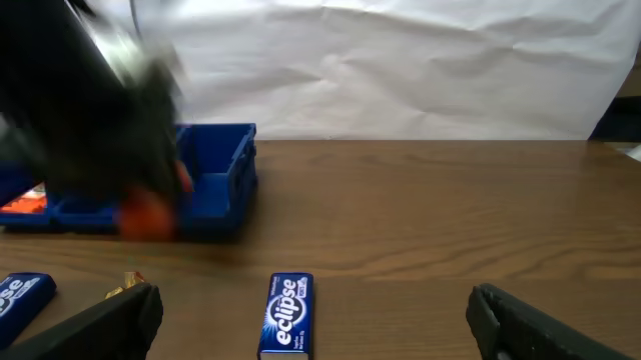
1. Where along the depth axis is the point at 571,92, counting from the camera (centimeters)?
57.1 cm
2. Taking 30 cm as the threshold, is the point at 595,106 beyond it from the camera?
yes
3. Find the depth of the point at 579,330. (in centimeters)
27.3 cm
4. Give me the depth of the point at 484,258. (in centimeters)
34.8 cm
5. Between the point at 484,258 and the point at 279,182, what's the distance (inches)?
11.2 in
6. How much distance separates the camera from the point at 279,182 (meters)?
0.487 m
